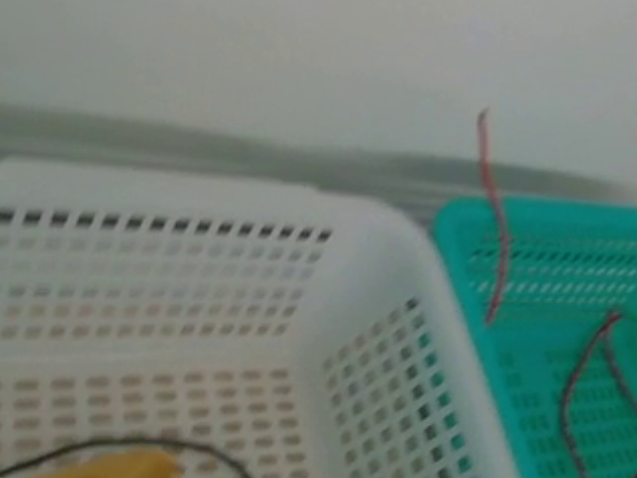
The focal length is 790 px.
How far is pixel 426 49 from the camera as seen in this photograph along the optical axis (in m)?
0.444

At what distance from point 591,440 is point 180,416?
274mm

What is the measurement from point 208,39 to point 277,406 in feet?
0.649

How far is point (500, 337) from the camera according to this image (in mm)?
531

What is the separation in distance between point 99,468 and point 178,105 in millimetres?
383

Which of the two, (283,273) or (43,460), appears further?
(283,273)

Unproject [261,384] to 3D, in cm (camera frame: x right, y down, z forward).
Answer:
(-3.0, 7.8, 43.9)

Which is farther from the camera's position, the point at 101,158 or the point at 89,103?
the point at 101,158

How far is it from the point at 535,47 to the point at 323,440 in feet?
0.842

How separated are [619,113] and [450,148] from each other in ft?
0.408

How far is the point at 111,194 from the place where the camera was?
13.79 inches

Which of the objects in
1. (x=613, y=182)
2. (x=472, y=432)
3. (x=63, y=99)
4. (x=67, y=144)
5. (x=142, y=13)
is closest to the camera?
(x=472, y=432)

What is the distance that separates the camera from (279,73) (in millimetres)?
444

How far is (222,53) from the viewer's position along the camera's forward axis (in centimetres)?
42.5

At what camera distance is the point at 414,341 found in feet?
1.293

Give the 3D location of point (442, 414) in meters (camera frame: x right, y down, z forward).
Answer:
(0.059, 0.083, 0.373)

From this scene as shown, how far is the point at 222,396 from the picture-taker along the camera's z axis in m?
0.426

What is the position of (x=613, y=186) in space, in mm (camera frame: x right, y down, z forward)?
(239, -42, 611)

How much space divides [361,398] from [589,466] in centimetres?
18.6

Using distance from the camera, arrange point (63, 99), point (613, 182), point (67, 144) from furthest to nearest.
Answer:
1. point (613, 182)
2. point (67, 144)
3. point (63, 99)

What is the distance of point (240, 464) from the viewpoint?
40.7cm

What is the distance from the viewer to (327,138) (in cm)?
49.7

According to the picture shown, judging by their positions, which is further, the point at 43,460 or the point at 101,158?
the point at 101,158
